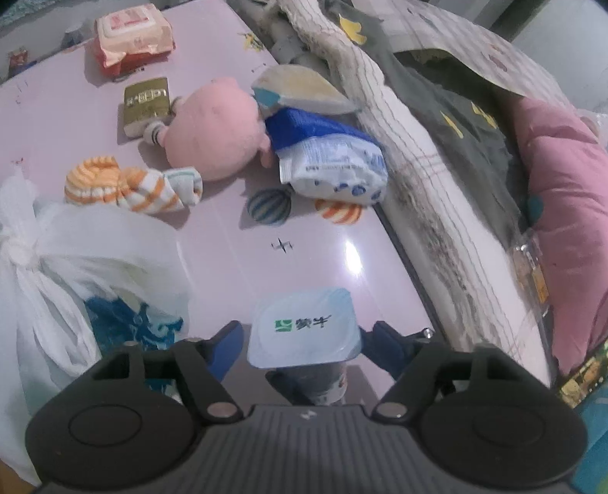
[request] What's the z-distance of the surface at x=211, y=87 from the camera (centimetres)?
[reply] 20.7
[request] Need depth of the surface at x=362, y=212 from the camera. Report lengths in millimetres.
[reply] 282
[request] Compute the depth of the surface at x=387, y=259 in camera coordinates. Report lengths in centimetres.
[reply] 27.4
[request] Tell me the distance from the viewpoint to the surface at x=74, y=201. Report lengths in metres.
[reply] 0.164
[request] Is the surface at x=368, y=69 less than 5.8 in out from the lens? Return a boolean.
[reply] False
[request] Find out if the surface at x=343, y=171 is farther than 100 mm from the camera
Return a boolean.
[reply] True
